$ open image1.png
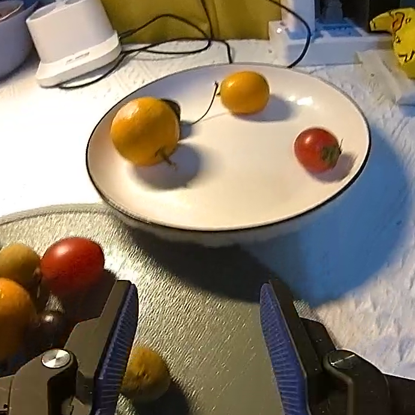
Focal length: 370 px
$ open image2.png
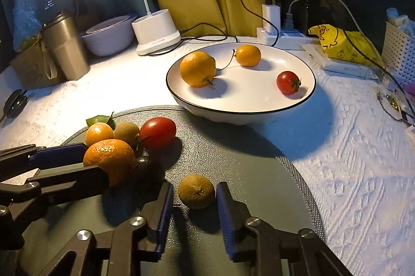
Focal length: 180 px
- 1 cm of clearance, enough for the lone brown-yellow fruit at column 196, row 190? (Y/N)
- N
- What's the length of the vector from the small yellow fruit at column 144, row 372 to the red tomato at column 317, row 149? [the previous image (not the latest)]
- 14.6 cm
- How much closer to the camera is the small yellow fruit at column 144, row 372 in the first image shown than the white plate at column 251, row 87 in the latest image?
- 8.0 cm
